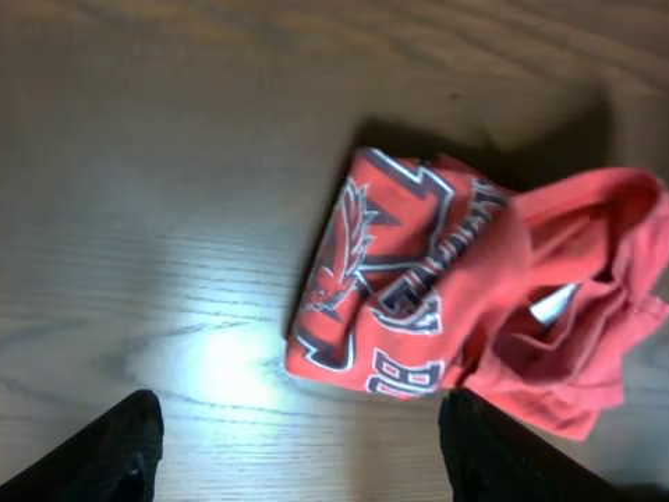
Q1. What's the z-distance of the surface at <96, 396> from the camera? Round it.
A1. That's 0.31 m.

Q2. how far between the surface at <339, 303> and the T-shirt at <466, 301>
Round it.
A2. Just about 0.07 m.

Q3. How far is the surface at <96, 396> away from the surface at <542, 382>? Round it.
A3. Around 0.30 m.

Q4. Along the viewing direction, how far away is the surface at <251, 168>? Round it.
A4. Its depth is about 0.28 m.

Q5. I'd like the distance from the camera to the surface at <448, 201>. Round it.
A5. 0.28 m.

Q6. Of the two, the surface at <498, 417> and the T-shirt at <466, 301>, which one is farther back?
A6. Probably the T-shirt at <466, 301>.

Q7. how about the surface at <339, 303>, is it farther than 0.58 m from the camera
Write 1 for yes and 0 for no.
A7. 0

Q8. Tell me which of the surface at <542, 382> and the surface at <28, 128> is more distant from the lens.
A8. The farther one is the surface at <542, 382>.

